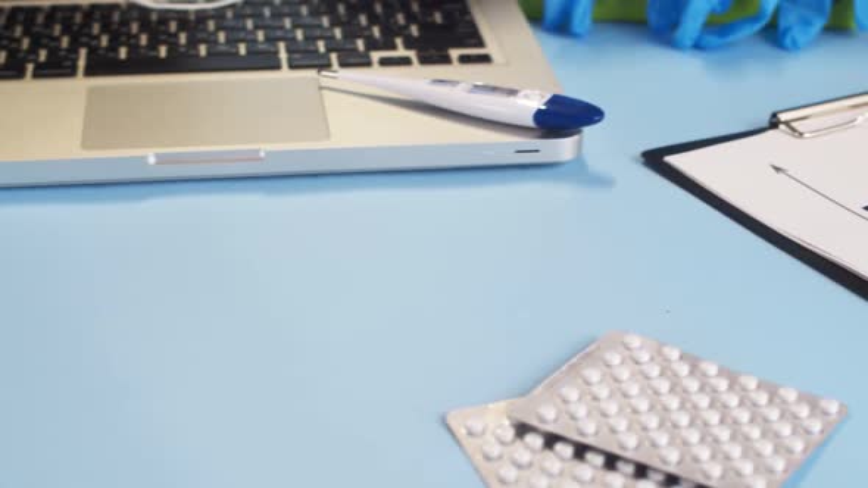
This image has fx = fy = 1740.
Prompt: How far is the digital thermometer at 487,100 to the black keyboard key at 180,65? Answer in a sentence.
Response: The distance is about 14.5 centimetres.

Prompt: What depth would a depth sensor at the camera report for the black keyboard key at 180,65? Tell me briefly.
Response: Maybe 78.9 centimetres.

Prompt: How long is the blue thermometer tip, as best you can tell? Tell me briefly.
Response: around 3.0 centimetres

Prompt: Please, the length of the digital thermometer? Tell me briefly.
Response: 12.3 centimetres or so.

